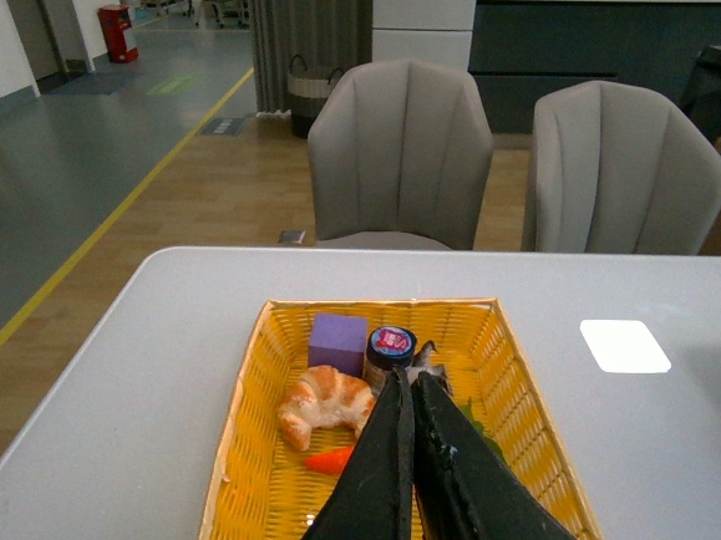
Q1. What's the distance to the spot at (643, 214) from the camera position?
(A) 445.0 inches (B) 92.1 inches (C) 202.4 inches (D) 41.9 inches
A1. (D) 41.9 inches

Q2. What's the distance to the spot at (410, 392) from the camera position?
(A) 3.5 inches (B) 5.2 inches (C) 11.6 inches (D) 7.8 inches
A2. (A) 3.5 inches

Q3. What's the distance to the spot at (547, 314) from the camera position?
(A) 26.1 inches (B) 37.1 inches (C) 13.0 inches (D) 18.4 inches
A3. (A) 26.1 inches

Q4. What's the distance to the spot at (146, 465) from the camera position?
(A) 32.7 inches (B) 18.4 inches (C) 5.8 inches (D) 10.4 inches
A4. (B) 18.4 inches

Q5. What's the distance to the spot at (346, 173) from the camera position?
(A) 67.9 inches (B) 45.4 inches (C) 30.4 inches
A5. (B) 45.4 inches

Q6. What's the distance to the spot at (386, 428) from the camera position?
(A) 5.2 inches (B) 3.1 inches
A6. (B) 3.1 inches

